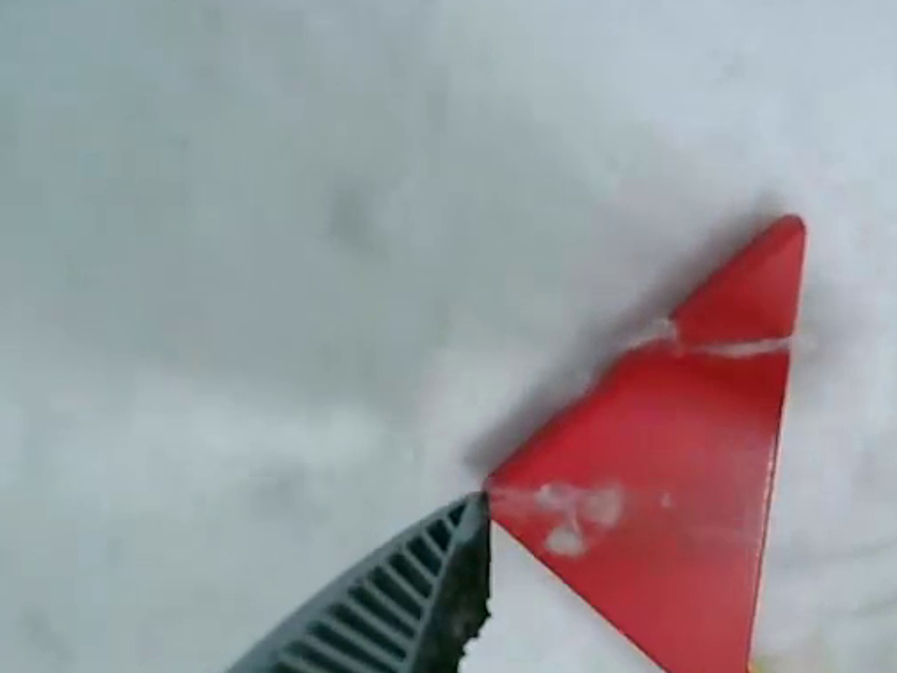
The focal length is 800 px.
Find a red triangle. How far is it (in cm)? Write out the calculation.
Position in the image: (638, 494)
Opposite edges: (531, 440), (773, 473)
Size in the image = sqrt((773 - 531)^2 + (473 - 440)^2) = 244 px
Physical size: about 4.4 cm
Depth = focal length * physical size / size in the image = 800 * 4.4 / 244 = 14.4 cm
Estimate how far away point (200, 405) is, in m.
0.134
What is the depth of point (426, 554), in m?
0.109
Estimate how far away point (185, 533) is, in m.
0.139
